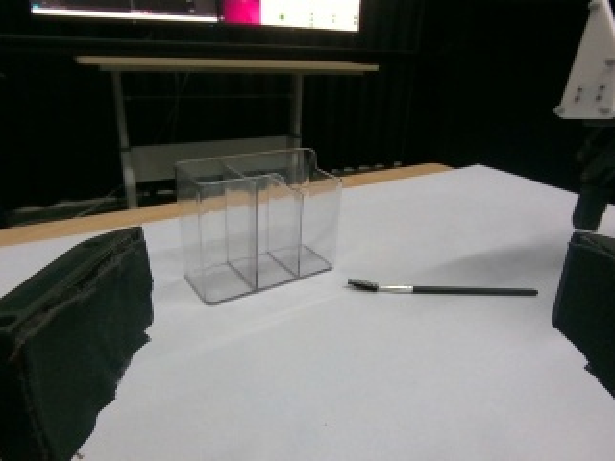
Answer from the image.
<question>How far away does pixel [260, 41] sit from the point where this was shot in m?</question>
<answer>1.730</answer>
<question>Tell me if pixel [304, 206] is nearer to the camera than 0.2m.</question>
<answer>Nope.</answer>
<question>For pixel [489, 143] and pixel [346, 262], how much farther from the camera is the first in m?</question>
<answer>1.042</answer>
